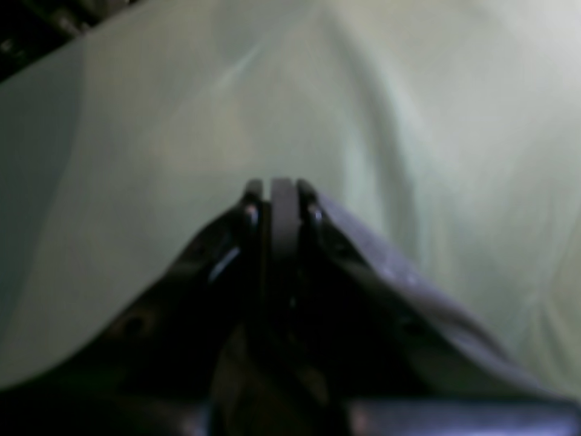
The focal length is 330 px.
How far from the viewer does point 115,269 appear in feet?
0.57

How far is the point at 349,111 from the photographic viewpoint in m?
0.23

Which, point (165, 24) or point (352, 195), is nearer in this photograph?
point (352, 195)

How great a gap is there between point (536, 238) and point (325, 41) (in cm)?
19.9

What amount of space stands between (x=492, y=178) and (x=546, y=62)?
0.424ft

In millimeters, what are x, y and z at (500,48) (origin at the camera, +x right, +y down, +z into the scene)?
(166, -135, 271)

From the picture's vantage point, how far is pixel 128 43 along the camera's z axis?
9.37 inches

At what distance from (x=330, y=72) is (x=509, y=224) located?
157 millimetres

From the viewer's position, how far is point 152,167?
0.660 feet

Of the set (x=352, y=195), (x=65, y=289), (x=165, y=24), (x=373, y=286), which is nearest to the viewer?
(x=373, y=286)

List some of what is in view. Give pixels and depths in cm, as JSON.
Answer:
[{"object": "pale table", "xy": [452, 103], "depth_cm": 24.3}]

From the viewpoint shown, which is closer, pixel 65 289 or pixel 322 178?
pixel 65 289

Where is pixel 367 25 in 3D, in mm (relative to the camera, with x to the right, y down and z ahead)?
(61, -154, 268)

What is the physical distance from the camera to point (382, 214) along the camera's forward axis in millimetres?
203

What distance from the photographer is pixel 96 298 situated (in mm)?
168

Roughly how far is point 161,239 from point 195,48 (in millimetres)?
150

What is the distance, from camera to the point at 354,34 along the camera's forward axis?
263mm

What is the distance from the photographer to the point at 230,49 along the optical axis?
9.66 inches
